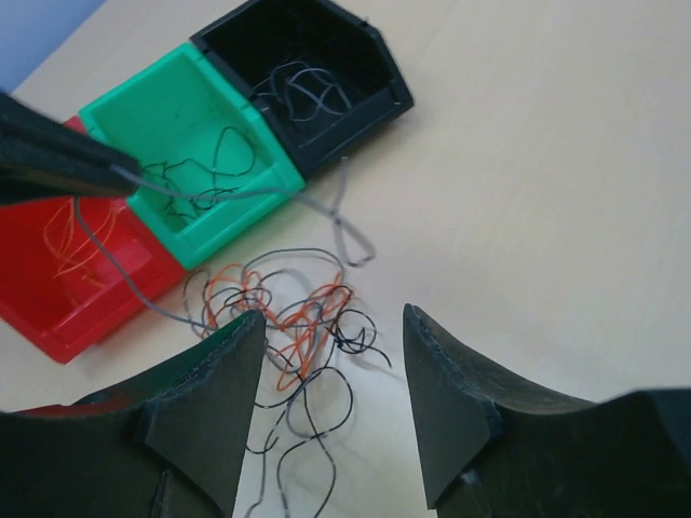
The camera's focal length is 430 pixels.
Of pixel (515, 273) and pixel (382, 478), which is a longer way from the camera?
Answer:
pixel (515, 273)
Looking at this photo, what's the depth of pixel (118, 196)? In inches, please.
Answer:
approx. 6.8 in
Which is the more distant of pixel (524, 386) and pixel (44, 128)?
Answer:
pixel (44, 128)
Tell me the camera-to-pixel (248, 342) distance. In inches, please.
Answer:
approx. 4.9 in
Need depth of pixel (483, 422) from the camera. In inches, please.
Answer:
approx. 2.4 in
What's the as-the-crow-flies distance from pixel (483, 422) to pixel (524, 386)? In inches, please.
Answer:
approx. 0.8 in
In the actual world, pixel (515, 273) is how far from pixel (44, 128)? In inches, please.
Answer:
approx. 11.3 in
